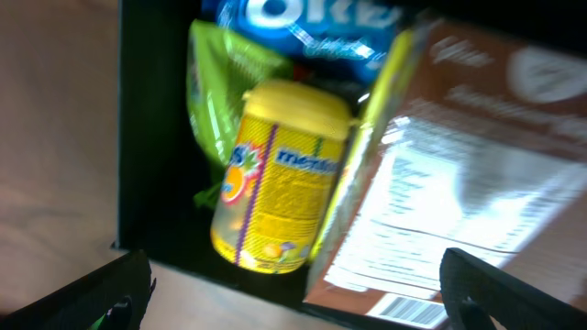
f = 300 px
Taking the top-left corner as the origin, which would have the maximum y pixel coordinate, the lid or the Oreo packet @ (331, 33)? -> the lid
Asked which side of the green packet @ (231, 63) the Oreo packet @ (331, 33) is on, which answer would be a lie, left or right? -> left
If you rotated this photo by 180 degrees, would the Oreo packet @ (331, 33) be the higher of the two, compared with the lid? -> no
